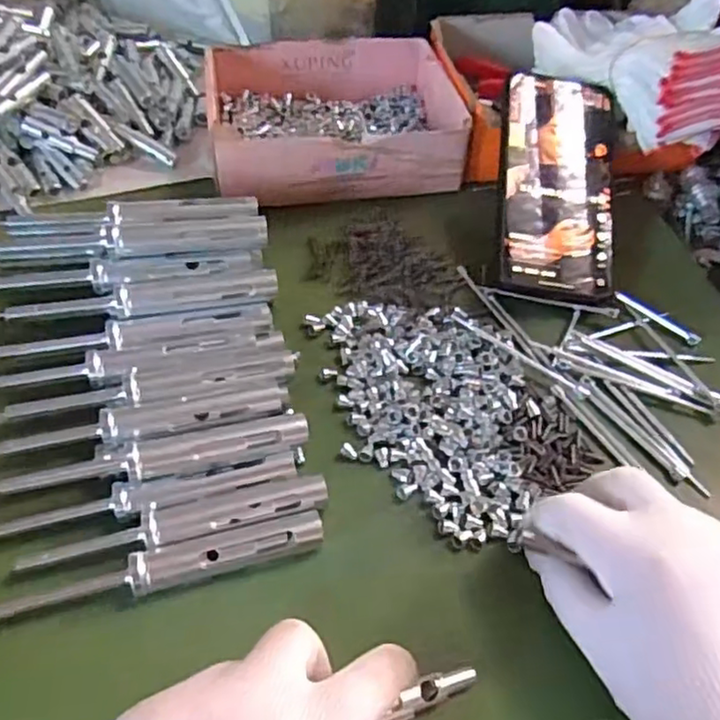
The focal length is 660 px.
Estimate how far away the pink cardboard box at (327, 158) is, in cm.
47.9
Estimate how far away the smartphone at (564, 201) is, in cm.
42.5
